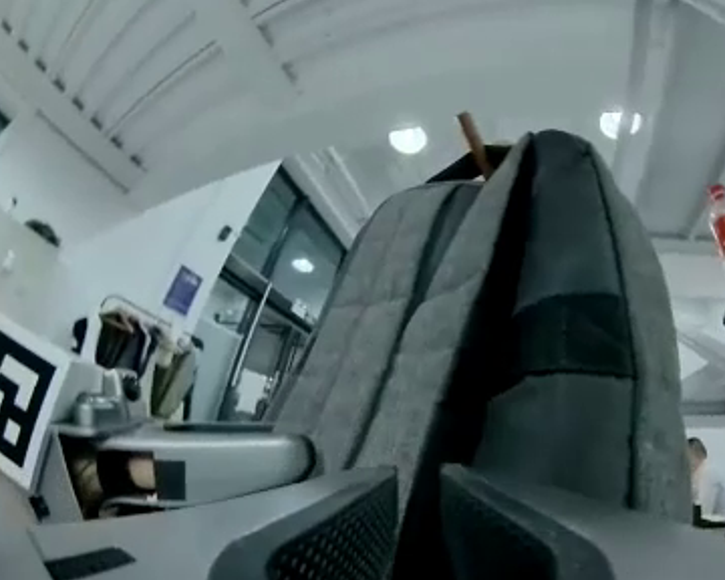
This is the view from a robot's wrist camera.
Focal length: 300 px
From the camera's point of view, which is nearer: the surface at (x=691, y=226) or the surface at (x=288, y=77)?
That's the surface at (x=691, y=226).
am i right that the surface at (x=200, y=498) is further from camera than the surface at (x=154, y=166)
Reply YES or NO.
NO
closer one? the surface at (x=234, y=274) / the surface at (x=154, y=190)
The surface at (x=154, y=190) is the nearer one.
